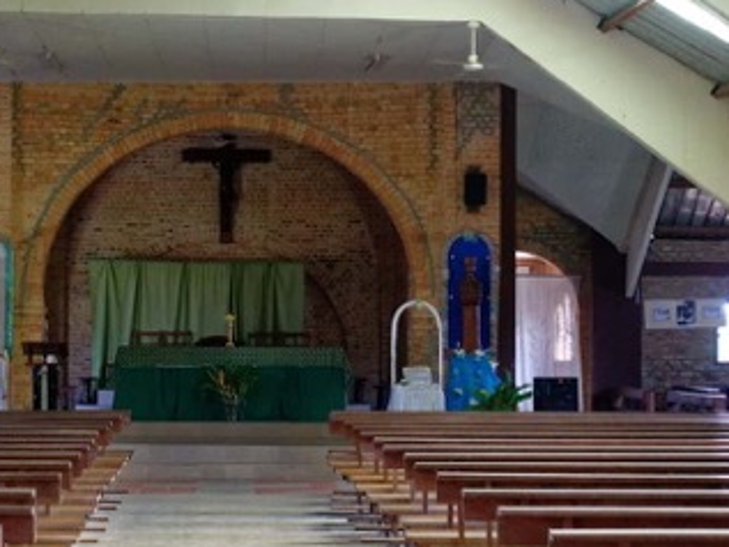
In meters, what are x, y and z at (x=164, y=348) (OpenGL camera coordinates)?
(-2.43, -0.91, -19.90)

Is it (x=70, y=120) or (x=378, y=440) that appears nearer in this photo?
(x=378, y=440)

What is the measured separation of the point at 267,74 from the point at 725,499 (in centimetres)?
1407

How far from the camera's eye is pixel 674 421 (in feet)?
45.2

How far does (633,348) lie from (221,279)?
21.3ft

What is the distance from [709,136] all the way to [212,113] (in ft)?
23.9

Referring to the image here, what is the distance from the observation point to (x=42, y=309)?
2057 centimetres

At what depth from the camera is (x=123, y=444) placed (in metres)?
16.9

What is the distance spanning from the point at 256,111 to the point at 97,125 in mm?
2024

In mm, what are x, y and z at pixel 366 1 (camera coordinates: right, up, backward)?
(18, 2575, -15628)

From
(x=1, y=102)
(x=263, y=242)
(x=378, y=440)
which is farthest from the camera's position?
(x=263, y=242)

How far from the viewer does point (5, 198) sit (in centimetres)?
2046

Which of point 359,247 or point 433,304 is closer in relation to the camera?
point 433,304

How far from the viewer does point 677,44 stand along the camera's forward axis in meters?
15.2

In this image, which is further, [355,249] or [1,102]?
[355,249]

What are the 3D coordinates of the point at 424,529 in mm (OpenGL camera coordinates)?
(304, -1311, -8436)

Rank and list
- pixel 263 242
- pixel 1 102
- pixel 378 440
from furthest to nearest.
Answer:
pixel 263 242, pixel 1 102, pixel 378 440

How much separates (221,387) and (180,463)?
304 cm

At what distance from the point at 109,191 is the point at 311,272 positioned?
3.20 meters

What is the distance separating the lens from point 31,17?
16269 millimetres

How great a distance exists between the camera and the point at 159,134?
20.9m

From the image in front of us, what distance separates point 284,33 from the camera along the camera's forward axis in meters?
17.5

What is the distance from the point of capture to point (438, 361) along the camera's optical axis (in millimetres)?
20904
